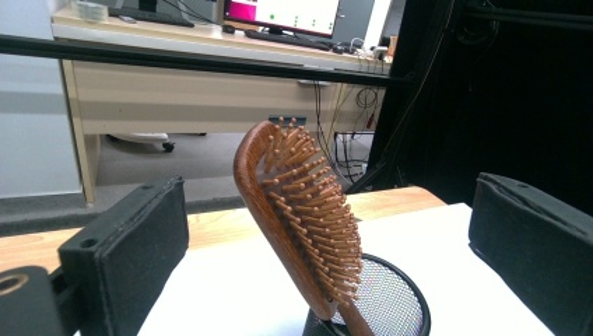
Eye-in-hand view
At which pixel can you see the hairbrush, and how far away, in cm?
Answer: (301,231), 16.1 centimeters
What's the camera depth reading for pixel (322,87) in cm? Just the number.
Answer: 152.8
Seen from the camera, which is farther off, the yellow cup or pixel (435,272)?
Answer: yellow cup not found
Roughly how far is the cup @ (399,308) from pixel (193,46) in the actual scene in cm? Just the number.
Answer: 119.5
